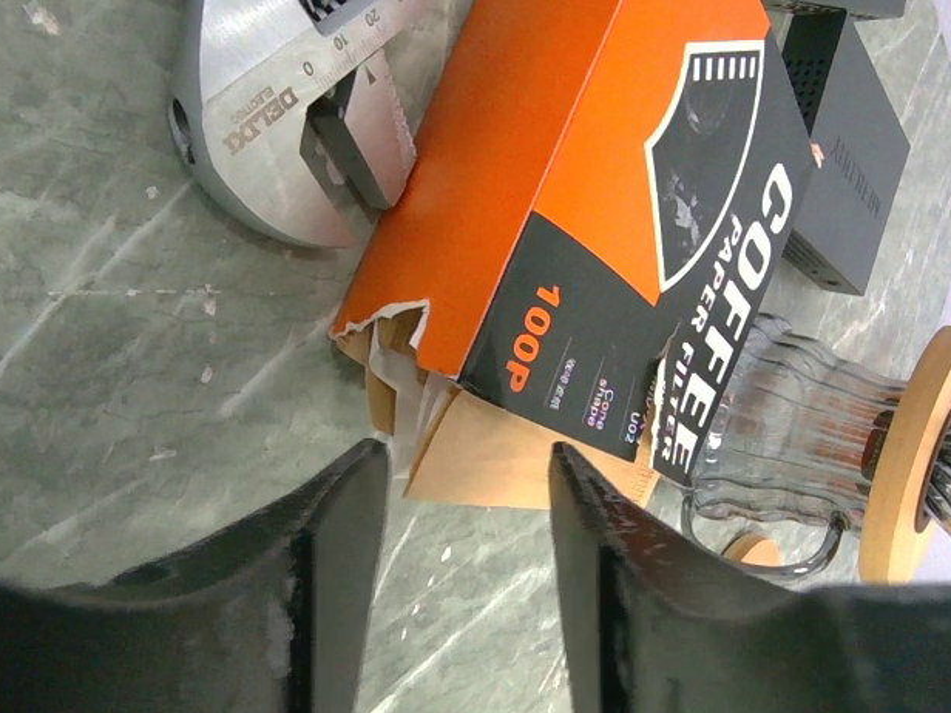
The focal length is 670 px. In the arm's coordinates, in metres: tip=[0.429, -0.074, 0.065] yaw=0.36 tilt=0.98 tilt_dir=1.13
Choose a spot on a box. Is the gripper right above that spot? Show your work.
Box: at (575, 247)
Where the gripper would land: (449, 446)
Gap right in the image ~ 0.028 m
Gap up in the image ~ 0.044 m
Image right, in the arm's axes = (cos(yaw), sin(yaw)) = (cos(0.36), sin(0.36)) = (0.936, 0.352)
Image up, in the arm's axes = (-sin(yaw), cos(yaw)) = (-0.352, 0.936)
Move = gap right * image right + gap up * image up = 0.028 * (0.936, 0.352) + 0.044 * (-0.352, 0.936) = (0.011, 0.051) m
Goal = tip + move = (0.429, -0.074) + (0.011, 0.051) = (0.440, -0.023) m
Distance to move = sqrt(0.011**2 + 0.051**2) = 0.052 m
Lined up (within 0.02 m)? 0.052 >= 0.02, so no
